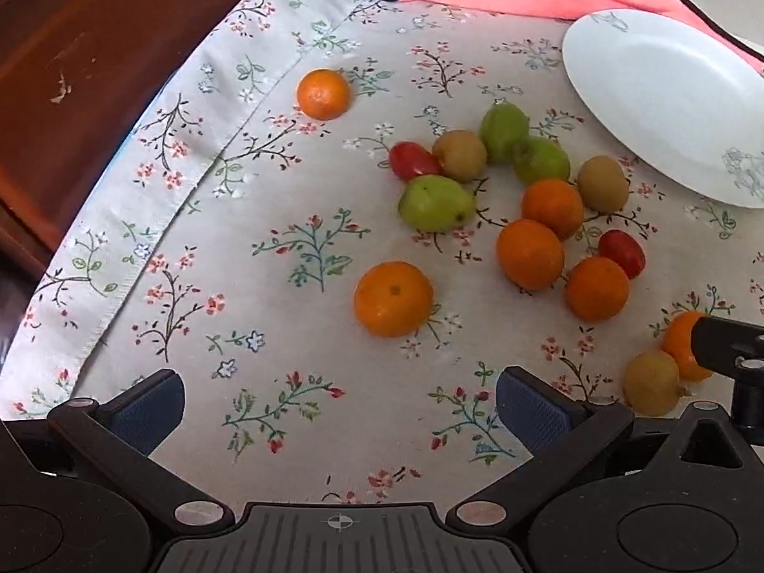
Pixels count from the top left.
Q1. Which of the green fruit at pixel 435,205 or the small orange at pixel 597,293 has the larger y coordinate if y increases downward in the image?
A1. the small orange

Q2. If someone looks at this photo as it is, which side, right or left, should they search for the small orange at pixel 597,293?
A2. right

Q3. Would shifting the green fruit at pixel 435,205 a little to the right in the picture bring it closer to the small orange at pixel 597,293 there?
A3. yes

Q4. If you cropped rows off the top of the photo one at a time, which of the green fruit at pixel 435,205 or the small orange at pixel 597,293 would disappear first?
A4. the green fruit

